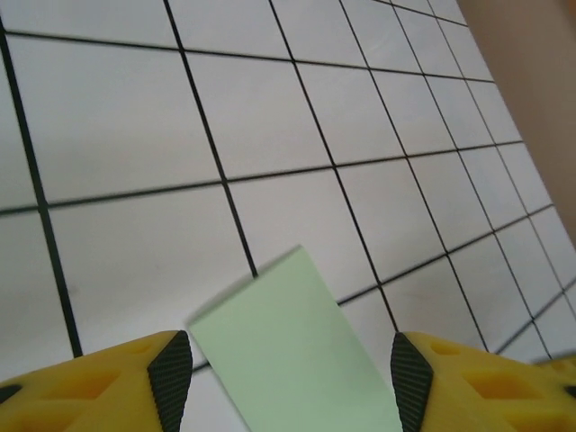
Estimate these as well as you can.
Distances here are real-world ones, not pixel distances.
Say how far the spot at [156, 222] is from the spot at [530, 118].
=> 622 millimeters
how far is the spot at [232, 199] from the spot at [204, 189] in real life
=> 19 millimeters
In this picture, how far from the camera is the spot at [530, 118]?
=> 572 millimeters
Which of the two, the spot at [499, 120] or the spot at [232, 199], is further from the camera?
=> the spot at [499, 120]
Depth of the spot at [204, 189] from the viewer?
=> 221 millimeters
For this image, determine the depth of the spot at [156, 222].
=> 199 millimeters
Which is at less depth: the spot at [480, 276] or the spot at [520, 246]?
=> the spot at [480, 276]
